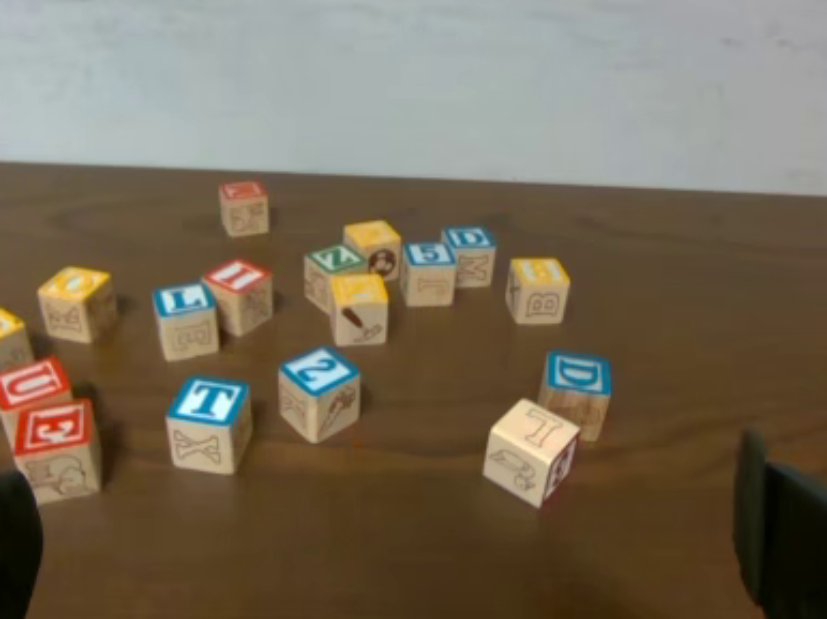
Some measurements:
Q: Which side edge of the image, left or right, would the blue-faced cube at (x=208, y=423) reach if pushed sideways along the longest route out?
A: Right.
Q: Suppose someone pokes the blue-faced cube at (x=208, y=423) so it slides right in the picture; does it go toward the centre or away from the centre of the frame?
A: Toward the centre.
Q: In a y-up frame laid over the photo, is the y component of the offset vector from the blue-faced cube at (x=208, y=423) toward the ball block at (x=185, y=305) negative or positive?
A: Positive.
